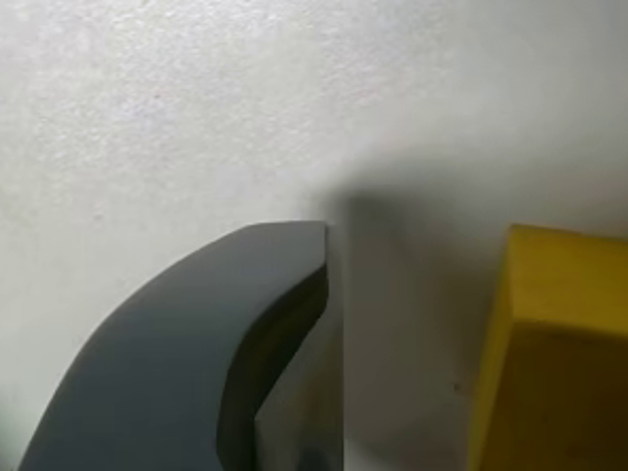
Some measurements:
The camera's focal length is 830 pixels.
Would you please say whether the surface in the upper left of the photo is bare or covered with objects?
Bare

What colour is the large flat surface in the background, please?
White or light grey

Report the depth value at the yellow cube at 626,389. (in metres) Leave out the unit.
0.111

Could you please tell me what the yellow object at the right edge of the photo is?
It is a block with flat faces, partly out of view.

